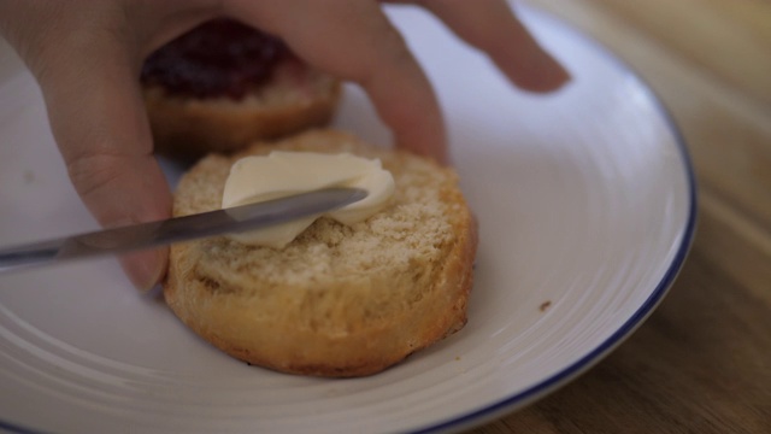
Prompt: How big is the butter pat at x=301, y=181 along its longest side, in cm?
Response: 3.8 centimeters

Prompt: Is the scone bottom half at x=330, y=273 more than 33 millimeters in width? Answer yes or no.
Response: Yes

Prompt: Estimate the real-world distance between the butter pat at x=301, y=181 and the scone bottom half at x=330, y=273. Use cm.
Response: 2.4 centimeters

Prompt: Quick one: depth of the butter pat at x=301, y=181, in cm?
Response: 28.2 centimeters

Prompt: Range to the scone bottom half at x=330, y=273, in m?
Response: 0.270 meters

